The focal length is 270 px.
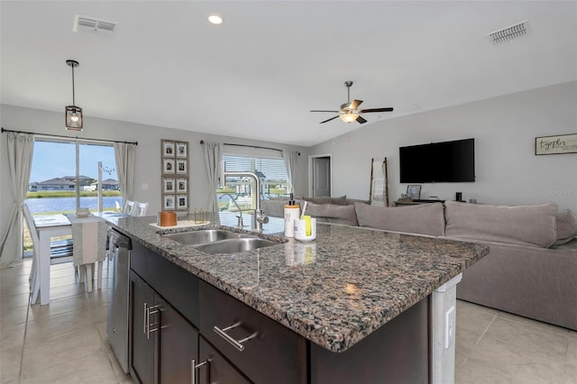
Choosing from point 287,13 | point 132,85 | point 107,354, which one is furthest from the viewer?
point 132,85

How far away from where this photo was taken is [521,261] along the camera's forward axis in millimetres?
2348

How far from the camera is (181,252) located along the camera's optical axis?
1080 millimetres

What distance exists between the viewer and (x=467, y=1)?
8.92ft

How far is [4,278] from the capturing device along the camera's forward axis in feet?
11.6

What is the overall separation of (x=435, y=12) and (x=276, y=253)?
3173 millimetres

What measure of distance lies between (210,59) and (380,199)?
4844 mm

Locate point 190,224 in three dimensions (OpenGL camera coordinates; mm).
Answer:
(-663, -217, -1858)

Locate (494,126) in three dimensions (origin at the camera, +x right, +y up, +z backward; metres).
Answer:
(3.78, 1.20, -5.03)

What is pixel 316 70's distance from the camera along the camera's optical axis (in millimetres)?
3920

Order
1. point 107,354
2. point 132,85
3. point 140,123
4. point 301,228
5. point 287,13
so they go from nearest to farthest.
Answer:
point 301,228
point 107,354
point 287,13
point 132,85
point 140,123

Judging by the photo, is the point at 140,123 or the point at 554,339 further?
the point at 140,123

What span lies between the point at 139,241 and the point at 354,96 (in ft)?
14.4

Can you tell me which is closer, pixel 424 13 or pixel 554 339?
pixel 554 339

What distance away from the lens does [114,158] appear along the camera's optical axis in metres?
5.09

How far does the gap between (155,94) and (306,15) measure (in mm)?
2739

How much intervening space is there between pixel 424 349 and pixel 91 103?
209 inches

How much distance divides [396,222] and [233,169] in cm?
471

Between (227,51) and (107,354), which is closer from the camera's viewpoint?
(107,354)

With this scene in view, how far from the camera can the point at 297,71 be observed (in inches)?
155

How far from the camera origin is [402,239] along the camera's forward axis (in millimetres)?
1339

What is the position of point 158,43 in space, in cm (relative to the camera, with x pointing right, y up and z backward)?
(-148, 169, -312)

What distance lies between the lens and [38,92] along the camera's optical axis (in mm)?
3910
